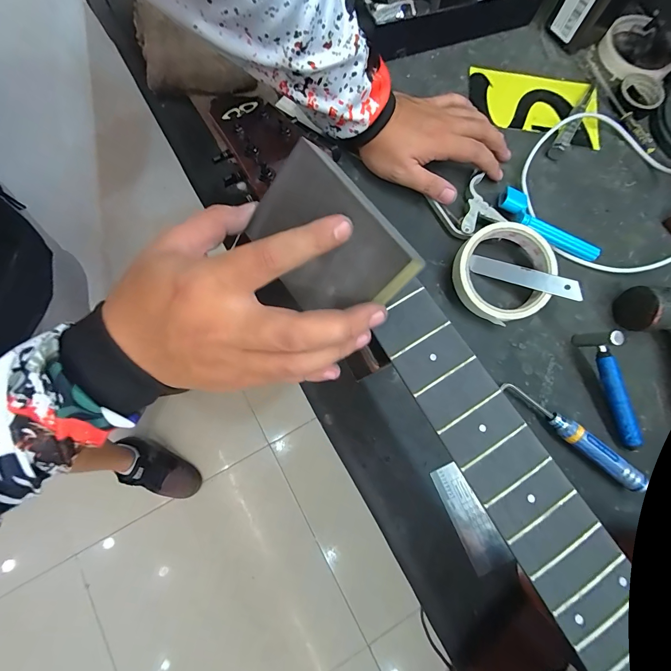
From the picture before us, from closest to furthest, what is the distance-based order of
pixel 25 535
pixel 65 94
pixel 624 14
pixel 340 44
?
1. pixel 340 44
2. pixel 624 14
3. pixel 65 94
4. pixel 25 535

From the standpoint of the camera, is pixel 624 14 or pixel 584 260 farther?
pixel 624 14

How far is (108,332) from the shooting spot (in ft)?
0.617

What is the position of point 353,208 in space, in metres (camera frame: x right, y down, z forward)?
(0.010, -0.069, 0.176)

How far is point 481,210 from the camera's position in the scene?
33.4 cm

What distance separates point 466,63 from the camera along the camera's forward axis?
385 millimetres

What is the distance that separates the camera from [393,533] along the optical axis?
0.920 ft

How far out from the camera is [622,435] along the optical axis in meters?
0.292

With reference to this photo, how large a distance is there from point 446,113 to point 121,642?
4.794ft

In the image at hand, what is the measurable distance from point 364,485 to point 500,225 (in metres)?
0.273

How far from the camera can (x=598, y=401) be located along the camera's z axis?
30.9 cm

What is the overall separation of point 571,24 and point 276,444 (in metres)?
1.040

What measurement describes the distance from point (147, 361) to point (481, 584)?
0.314 meters

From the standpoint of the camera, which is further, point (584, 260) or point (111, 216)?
point (111, 216)

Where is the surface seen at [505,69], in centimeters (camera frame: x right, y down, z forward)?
(20.5, -32.2, 39.4)

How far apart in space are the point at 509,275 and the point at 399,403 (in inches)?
6.49

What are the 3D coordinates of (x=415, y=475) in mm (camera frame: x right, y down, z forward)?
(71, 124, 289)

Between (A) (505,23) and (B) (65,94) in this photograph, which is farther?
(B) (65,94)

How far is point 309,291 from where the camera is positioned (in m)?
0.198

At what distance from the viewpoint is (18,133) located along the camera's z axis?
487 mm

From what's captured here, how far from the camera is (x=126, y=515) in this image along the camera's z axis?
35.65 inches

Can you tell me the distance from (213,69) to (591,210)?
0.429m

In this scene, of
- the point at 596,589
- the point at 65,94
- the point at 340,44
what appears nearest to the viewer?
the point at 596,589
